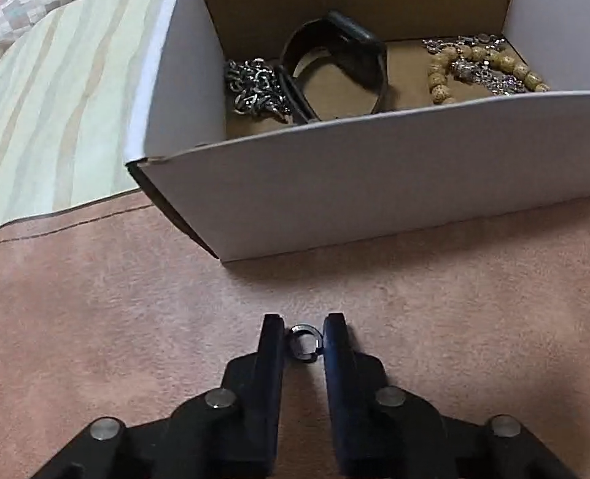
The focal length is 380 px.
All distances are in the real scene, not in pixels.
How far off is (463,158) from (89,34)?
311 millimetres

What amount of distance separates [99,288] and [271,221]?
3.60 inches

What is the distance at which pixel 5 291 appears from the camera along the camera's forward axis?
6.36 inches

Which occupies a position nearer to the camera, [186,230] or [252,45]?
[186,230]

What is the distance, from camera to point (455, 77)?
0.172 metres

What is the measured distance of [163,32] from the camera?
4.28 inches

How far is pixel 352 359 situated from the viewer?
99 millimetres

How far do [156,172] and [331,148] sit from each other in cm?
4.4

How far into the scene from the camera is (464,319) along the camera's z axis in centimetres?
12.6

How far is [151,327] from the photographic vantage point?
0.470ft

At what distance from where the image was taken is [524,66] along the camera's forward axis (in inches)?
6.36

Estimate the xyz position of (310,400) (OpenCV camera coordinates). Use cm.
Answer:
(0.5, 5.7, 12.4)

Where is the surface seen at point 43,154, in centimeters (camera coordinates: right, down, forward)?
(-16.1, -5.3, 19.8)

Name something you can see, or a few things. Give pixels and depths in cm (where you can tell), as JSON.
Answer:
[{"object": "table", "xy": [102, 301], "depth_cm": 15.1}, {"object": "black bangle", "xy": [342, 60]}, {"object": "white cardboard box", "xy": [396, 172], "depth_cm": 10.2}, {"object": "small dark metal hoop earring", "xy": [306, 342]}]

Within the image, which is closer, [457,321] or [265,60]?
[457,321]

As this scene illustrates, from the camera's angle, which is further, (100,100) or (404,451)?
(100,100)

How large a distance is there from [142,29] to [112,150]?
0.121 meters

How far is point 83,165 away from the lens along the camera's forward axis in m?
0.186
